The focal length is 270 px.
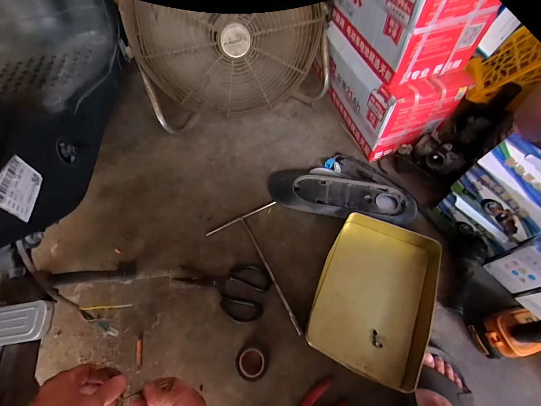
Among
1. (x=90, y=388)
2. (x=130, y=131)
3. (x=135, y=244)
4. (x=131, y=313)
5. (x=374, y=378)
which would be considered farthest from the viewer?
(x=130, y=131)

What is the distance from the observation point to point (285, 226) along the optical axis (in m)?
0.706

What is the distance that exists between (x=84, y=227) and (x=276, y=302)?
0.540 meters

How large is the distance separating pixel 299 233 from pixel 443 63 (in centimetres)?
50.9

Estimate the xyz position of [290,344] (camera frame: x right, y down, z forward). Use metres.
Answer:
(0.041, 0.291, 0.563)

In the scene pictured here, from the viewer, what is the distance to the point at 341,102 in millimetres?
855

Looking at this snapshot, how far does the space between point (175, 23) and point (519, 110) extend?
743 mm

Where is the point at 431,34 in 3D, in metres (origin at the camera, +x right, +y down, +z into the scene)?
(0.314, -0.328, 0.535)

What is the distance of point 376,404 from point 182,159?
2.448 ft

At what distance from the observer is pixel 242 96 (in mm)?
775

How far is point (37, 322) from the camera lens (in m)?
0.281

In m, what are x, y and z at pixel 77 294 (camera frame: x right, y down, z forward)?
(-0.449, 0.213, 0.640)

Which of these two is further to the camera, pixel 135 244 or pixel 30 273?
pixel 135 244

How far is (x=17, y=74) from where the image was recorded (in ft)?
1.987

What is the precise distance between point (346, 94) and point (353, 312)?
58.5 cm

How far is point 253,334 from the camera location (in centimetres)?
57.4

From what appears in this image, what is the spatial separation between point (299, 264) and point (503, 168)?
1.443 feet

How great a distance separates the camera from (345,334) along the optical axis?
57.7 cm

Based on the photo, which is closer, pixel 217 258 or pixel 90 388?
pixel 90 388

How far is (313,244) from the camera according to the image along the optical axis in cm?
67.3

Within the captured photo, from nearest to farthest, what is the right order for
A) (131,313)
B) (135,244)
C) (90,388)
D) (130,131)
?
(90,388), (131,313), (135,244), (130,131)

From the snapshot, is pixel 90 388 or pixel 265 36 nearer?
pixel 90 388

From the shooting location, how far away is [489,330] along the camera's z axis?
1.739ft
